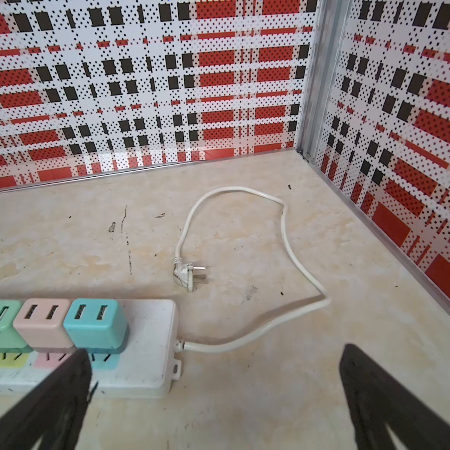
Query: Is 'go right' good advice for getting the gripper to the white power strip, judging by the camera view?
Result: no
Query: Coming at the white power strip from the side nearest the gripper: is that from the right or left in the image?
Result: right
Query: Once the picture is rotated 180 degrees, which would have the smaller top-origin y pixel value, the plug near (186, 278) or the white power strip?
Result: the white power strip
